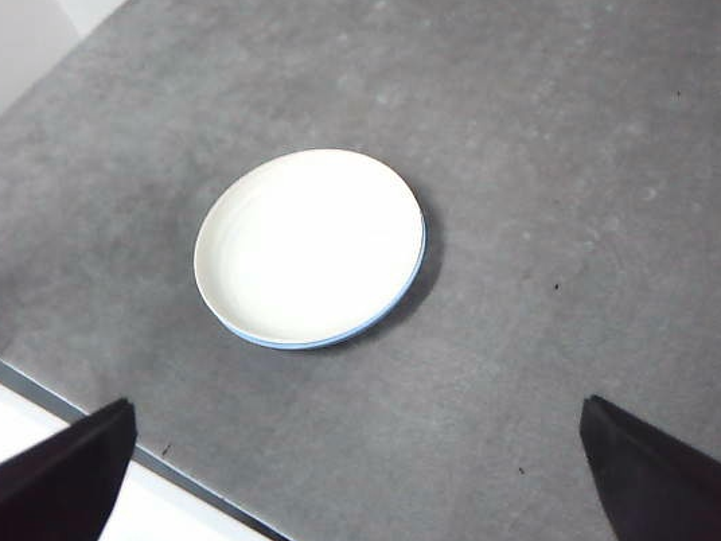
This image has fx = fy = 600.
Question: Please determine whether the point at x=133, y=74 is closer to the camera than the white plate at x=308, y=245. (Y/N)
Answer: N.

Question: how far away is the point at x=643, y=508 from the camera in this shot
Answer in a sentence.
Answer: From the viewpoint of this photo, the point at x=643, y=508 is 10 cm away.

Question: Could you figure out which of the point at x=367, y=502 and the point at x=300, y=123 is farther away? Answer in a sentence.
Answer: Of the point at x=367, y=502 and the point at x=300, y=123, the one farther from the camera is the point at x=300, y=123.

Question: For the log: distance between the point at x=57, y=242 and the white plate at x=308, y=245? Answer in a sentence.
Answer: The point at x=57, y=242 and the white plate at x=308, y=245 are 29 cm apart.

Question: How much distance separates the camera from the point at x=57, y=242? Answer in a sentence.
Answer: From the lens, the point at x=57, y=242 is about 65 cm away.

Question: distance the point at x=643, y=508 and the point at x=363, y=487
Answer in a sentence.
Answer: The point at x=643, y=508 and the point at x=363, y=487 are 35 cm apart.

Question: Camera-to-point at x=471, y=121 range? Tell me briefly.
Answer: The depth of the point at x=471, y=121 is 60 cm.

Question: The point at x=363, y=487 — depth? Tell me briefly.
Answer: The scene depth at the point at x=363, y=487 is 42 cm.

